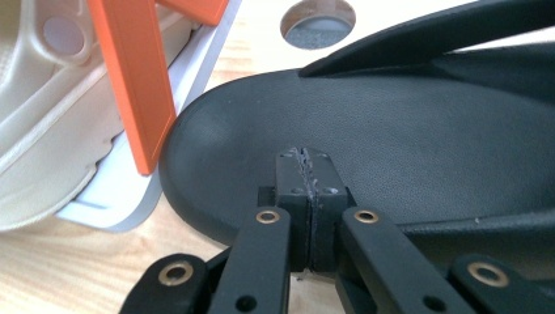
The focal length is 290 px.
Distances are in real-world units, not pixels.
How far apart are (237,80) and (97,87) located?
7.4 centimetres

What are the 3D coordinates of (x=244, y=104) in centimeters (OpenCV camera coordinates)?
(-1.9, -3.0, 16.1)

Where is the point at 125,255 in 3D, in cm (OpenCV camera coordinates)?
(-7.9, 5.1, 14.7)

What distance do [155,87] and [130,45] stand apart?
0.023m

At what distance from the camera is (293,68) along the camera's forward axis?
0.168 meters

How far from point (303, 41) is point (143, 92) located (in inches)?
4.45

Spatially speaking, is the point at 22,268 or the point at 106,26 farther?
the point at 22,268

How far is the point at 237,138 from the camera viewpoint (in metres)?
0.149

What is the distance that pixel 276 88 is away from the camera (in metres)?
0.163

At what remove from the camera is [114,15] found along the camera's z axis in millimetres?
114

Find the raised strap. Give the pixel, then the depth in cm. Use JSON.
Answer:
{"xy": [426, 38], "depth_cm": 12.7}

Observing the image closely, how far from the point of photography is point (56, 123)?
0.132 m

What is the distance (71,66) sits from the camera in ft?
0.437

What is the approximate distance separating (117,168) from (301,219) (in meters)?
0.123

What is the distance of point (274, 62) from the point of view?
0.182m

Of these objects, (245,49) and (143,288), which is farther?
(245,49)

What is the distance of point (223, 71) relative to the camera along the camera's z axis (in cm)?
18.7

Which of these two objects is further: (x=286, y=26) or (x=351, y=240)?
(x=286, y=26)
